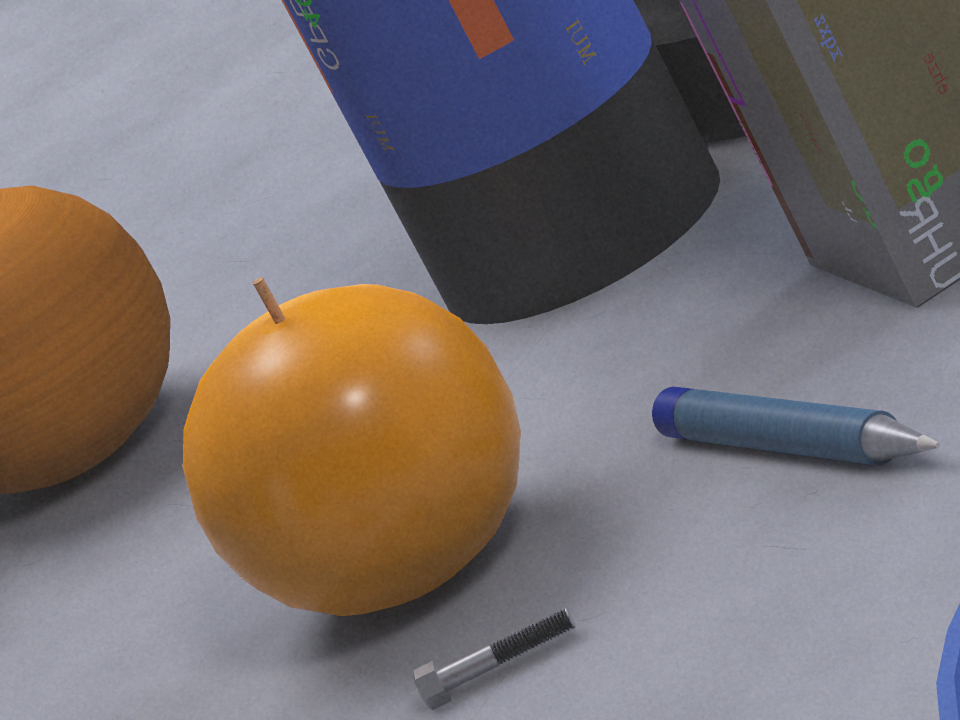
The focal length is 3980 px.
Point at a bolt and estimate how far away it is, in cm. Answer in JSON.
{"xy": [486, 658], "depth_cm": 80.2}
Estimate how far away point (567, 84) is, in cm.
94.4
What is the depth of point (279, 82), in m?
1.23
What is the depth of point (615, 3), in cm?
95.6
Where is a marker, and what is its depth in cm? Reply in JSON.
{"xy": [786, 426], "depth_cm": 82.0}
